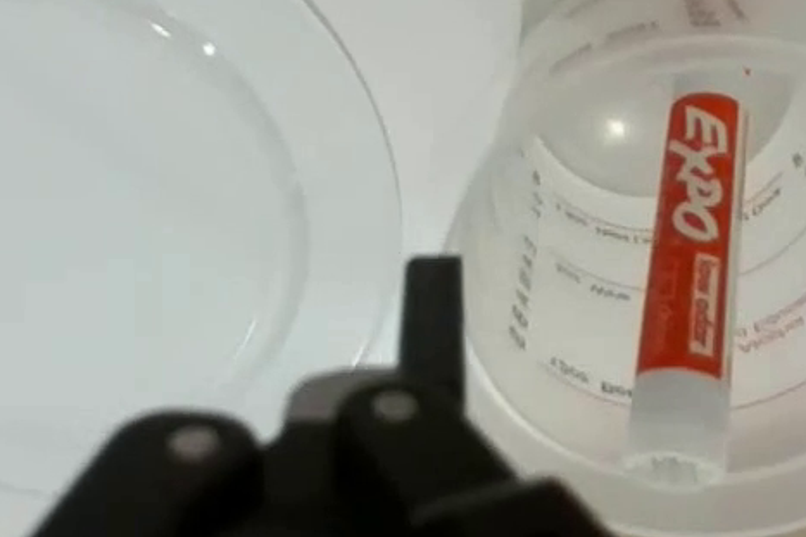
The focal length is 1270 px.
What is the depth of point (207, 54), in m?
0.306
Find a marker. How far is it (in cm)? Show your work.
Location: (691, 244)
Edge pixels: (648, 281), (730, 291)
Size in pixels = √((730 − 648)² + (291 − 281)²) = 83 px
Real size ≈ 1.5 cm
Distance = focal length × real size ÷ size in pixels = 1270 × 1.5 ÷ 83 = 23.0 cm
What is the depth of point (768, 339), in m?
0.255
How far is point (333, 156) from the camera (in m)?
0.317
